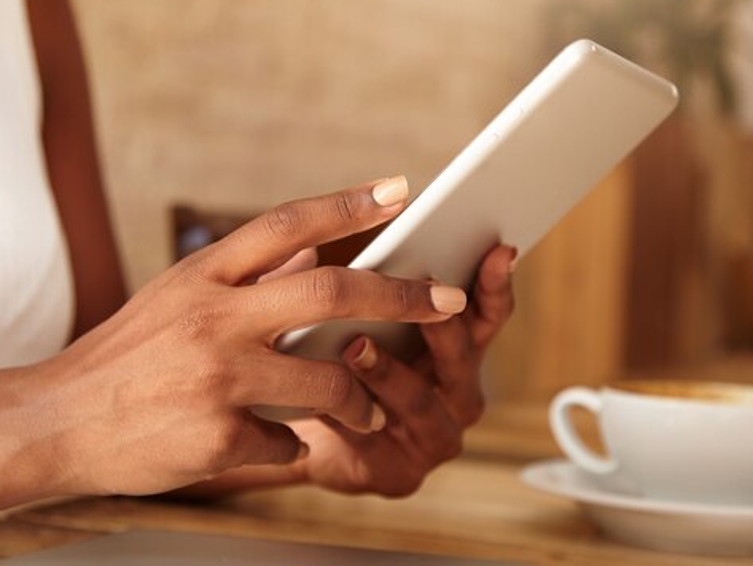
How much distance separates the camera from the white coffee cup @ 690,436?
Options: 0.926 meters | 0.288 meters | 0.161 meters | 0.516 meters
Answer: 0.926 meters
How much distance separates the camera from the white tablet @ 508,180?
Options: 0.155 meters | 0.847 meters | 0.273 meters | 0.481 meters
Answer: 0.847 meters
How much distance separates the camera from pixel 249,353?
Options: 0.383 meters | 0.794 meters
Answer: 0.794 meters
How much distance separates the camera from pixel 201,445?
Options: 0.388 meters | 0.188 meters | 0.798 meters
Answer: 0.798 meters
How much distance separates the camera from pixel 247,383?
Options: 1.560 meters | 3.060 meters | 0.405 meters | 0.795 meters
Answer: 0.795 meters
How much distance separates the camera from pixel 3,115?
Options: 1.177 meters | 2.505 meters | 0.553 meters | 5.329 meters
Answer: 1.177 meters
